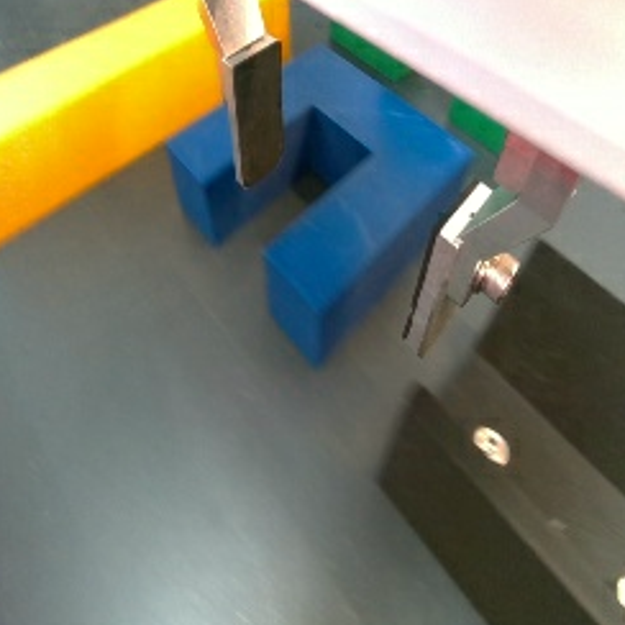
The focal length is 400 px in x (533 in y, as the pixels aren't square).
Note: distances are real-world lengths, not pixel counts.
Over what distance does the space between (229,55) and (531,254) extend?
0.123 metres

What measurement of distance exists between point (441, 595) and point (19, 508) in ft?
0.476

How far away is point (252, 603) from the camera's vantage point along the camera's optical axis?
12.5 centimetres

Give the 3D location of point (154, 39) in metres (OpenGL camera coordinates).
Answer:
(-0.082, 0.106, -0.207)

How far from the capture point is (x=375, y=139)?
184 mm

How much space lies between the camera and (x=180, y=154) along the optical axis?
0.177 m

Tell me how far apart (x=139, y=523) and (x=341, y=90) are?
0.555 ft

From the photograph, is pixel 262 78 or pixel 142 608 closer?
pixel 142 608

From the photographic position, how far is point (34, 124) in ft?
0.586

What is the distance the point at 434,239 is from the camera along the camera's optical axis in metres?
0.112

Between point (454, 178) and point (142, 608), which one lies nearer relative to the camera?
point (142, 608)

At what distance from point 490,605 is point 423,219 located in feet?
0.364

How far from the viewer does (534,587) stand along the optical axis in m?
0.095

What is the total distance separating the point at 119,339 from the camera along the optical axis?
168 mm

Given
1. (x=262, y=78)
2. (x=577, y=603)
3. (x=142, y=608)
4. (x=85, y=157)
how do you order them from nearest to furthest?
1. (x=577, y=603)
2. (x=142, y=608)
3. (x=262, y=78)
4. (x=85, y=157)

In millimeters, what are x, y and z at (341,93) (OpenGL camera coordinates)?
(15, 82, -200)

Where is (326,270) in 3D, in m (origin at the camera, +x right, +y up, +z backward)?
(0.005, 0.012, -0.149)

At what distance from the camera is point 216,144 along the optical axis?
18.1 centimetres

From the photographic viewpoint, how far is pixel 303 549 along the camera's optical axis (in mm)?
133

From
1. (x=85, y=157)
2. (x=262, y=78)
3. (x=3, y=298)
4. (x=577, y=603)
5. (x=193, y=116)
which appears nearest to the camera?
(x=577, y=603)

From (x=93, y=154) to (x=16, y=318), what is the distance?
2.85 inches

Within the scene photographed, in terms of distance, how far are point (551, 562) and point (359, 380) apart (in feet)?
0.277
